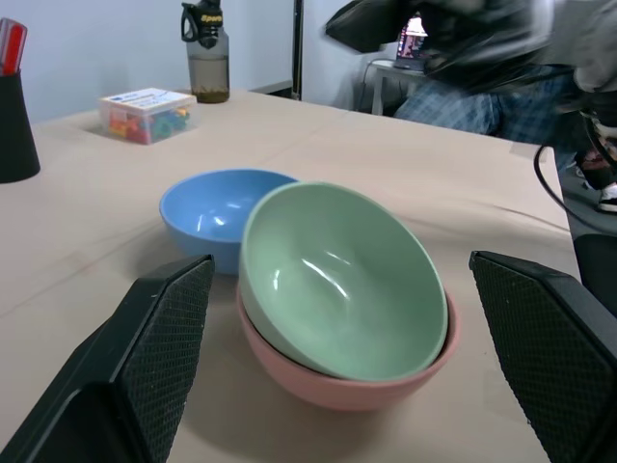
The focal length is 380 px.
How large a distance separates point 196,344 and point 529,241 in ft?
1.431

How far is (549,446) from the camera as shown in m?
0.068

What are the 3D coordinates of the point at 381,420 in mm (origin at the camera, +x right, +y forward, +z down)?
(44, 232, 115)

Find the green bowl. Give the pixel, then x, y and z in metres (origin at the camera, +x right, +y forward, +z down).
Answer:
[337, 281], at (0.020, 0.274, 0.034)

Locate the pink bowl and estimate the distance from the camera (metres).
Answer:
(337, 391), 0.181 metres

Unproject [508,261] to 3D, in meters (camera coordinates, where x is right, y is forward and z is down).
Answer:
(0.046, 0.087, 0.006)

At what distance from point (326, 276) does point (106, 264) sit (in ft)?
0.691

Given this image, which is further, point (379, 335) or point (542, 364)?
point (379, 335)

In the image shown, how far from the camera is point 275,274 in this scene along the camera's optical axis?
0.254m

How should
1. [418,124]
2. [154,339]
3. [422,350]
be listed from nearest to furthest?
[154,339]
[422,350]
[418,124]

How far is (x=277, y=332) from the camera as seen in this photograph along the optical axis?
182 millimetres

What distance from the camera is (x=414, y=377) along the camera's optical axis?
7.23 inches

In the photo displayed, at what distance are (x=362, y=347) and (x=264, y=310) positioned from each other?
3.20 inches

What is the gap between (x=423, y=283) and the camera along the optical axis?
0.243 metres

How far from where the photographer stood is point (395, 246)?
0.864 feet

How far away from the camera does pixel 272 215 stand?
0.254m

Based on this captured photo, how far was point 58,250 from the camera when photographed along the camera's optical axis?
14.25 inches

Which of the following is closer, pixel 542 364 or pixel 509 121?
pixel 542 364

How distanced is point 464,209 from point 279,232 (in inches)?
11.99
